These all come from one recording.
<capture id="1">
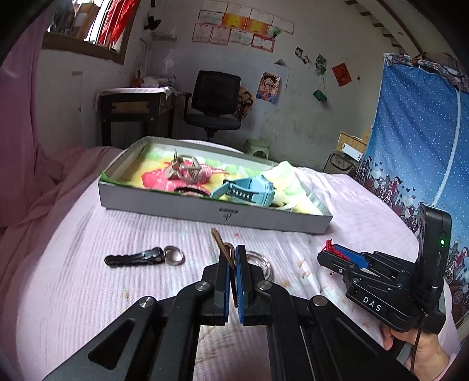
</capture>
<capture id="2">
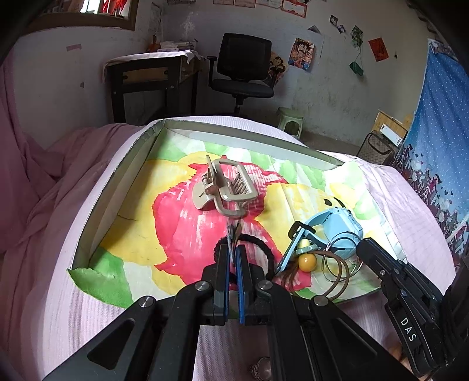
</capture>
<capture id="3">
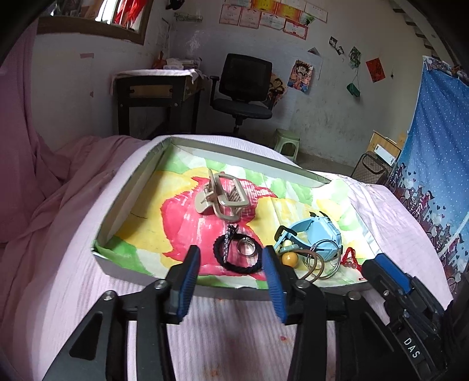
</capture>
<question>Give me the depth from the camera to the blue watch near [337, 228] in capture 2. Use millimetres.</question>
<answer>167</answer>
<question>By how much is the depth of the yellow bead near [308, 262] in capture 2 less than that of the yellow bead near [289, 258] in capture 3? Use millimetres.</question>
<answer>31</answer>
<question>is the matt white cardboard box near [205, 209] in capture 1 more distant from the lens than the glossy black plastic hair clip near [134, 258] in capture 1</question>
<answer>Yes</answer>
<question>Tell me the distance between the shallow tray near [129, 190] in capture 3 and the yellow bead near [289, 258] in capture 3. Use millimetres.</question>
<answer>183</answer>
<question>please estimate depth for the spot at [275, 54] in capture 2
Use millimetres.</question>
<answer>1364</answer>
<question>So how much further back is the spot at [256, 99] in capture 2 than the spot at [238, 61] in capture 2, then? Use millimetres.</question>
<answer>506</answer>
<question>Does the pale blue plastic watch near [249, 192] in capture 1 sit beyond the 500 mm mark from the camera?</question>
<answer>No</answer>
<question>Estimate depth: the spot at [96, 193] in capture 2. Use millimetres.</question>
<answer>118</answer>
